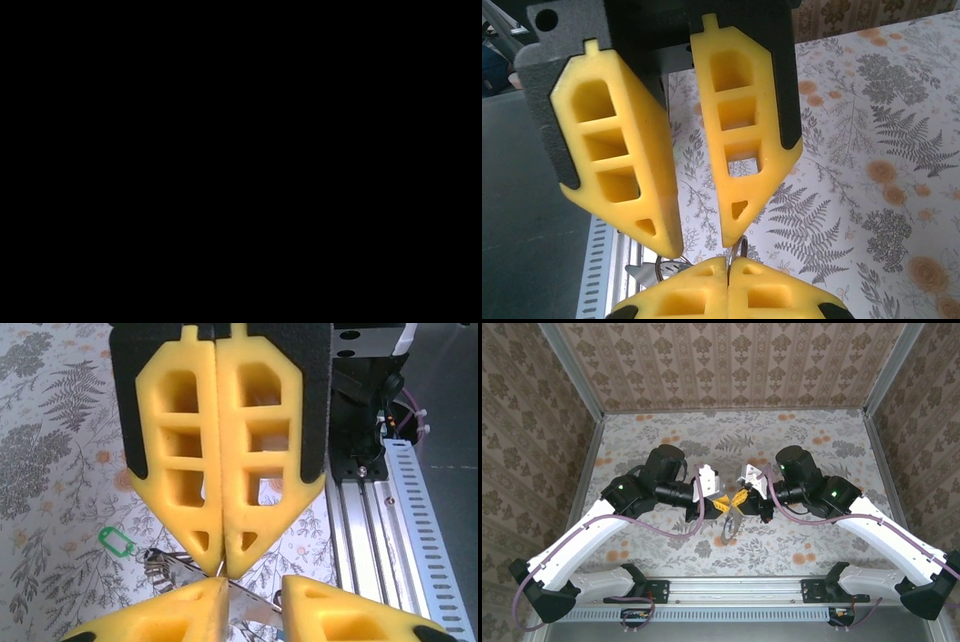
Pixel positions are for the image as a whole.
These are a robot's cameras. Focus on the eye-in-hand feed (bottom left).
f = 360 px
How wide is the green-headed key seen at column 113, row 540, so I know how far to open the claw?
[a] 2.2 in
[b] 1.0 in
[b] 1.0 in

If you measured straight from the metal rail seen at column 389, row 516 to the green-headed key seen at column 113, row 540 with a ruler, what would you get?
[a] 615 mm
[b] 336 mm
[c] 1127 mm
[b] 336 mm

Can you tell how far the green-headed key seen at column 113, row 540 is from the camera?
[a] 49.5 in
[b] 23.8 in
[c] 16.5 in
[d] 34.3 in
[c] 16.5 in

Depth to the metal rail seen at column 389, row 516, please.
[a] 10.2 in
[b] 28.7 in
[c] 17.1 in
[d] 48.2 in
[c] 17.1 in

